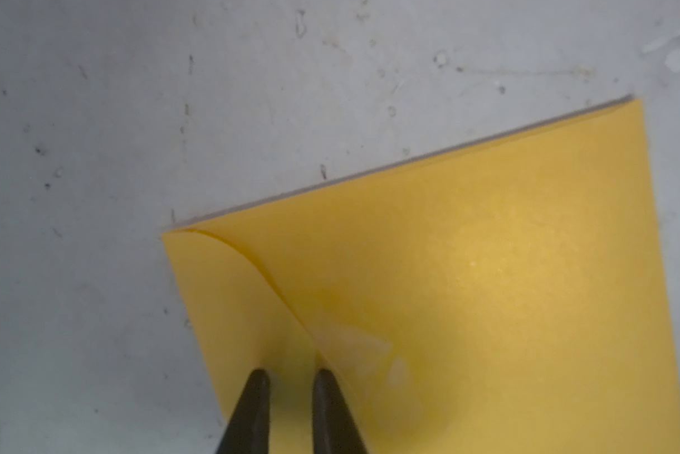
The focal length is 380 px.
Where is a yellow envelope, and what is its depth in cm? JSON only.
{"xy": [461, 275], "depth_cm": 8.8}
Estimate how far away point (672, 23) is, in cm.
7.6
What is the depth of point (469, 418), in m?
0.093
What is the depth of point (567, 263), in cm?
8.5
